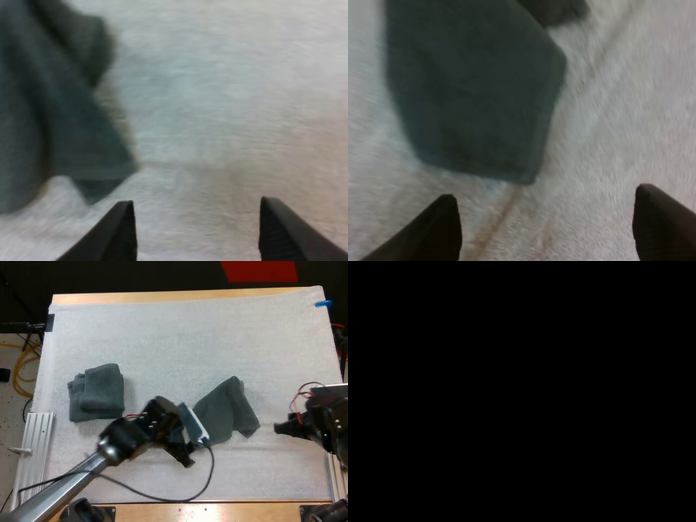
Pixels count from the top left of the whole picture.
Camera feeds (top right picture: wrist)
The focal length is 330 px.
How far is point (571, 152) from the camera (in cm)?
24.9
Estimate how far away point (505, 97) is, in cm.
25.3
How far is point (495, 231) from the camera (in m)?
0.233
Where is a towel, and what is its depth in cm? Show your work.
Pixel: (468, 81)
Endpoints: (390, 92), (559, 92)
Size in pixels = 559 − 390 = 169 px
Actual size ≈ 12.6 cm
Depth = focal length × actual size / size in pixels = 330 × 12.6 / 169 = 24.6 cm
